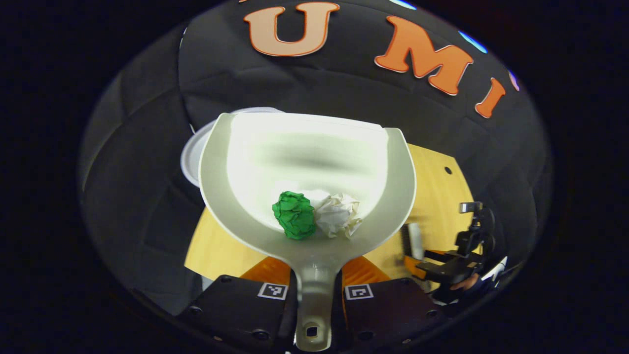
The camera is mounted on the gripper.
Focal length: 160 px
- Need the closer of the white dustpan at (255, 197) and the white garbage bin at (192, 154) to the camera.
- The white dustpan.
- So how far is the white dustpan at (255, 197) from the white garbage bin at (192, 154)? Spell it out.
- Twenty-two centimetres.
- the depth at the spot at (262, 65)? Spell it out.
- Twenty-eight centimetres.
- Please tell me the depth of the spot at (381, 73) as seen from the camera. Spell it out.
- Twenty-seven centimetres.
- I want to know how far the spot at (346, 92) is from the camera. Spell it out.
- Thirty-four centimetres.
- The spot at (358, 95) or the spot at (365, 161): which one is farther away from the camera?
- The spot at (358, 95).
- Tell me whether the spot at (383, 94) is closer to the camera than the spot at (347, 153). Reply YES or NO.
- NO.
- What is the true 3D distance from the spot at (381, 73) to the spot at (347, 153)? Spell it out.
- Thirty-one centimetres.
